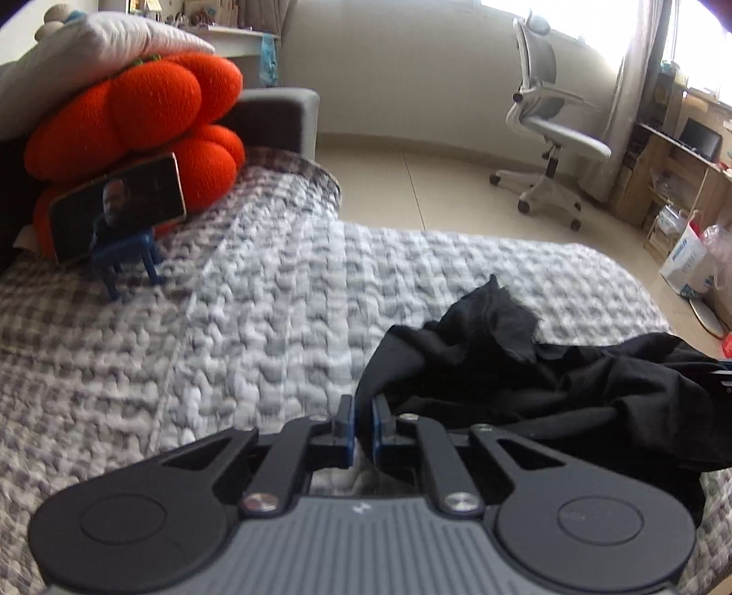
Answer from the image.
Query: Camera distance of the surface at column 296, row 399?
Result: about 22.9 centimetres
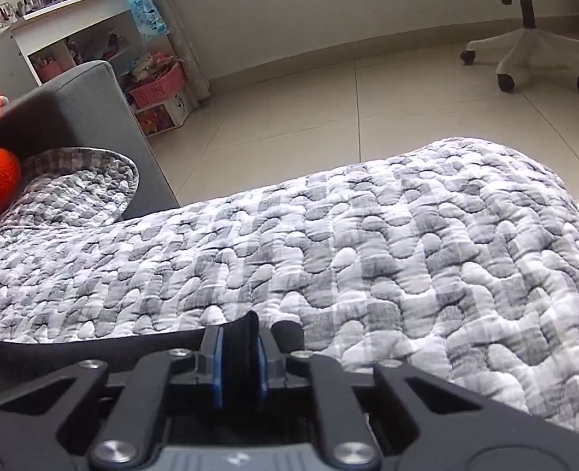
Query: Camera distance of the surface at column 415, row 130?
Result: about 117.2 centimetres
